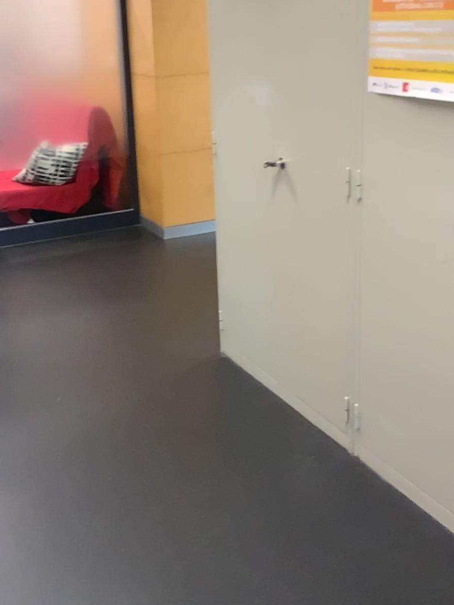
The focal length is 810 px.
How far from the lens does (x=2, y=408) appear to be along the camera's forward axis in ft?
10.5

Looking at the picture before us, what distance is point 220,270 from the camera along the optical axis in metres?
3.43

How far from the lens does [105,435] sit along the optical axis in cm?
301

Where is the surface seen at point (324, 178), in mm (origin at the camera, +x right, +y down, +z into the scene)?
(323, -411, 2671)

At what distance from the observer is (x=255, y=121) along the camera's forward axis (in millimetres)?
2984

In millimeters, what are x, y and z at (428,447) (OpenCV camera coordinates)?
(594, 426, 2463)

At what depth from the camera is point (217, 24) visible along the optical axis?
302 cm

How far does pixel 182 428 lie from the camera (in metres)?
3.06

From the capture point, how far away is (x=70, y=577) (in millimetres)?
2277

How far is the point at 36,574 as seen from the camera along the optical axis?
90.3 inches

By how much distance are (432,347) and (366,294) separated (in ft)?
1.03

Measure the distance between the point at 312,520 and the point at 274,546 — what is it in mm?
174

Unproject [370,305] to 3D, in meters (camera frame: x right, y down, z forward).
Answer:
(0.45, 0.01, 2.58)

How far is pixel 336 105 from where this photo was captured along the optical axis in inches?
99.2

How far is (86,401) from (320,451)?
3.21ft
